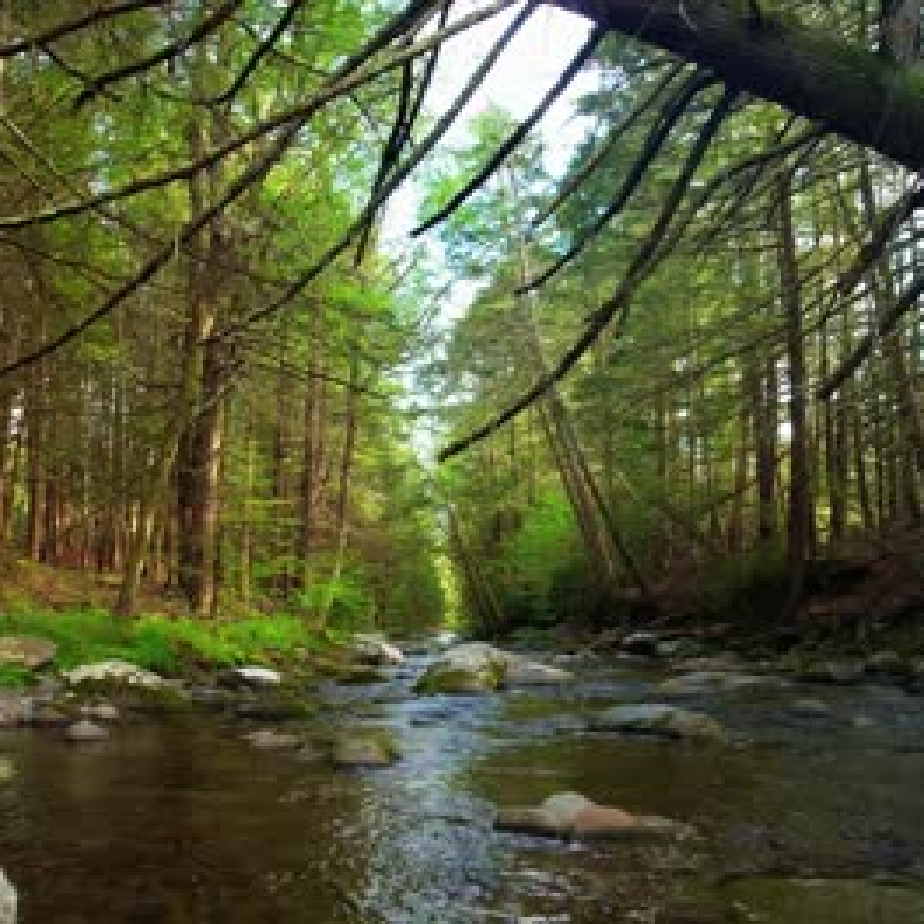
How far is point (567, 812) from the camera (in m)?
4.473
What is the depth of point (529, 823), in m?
4.418
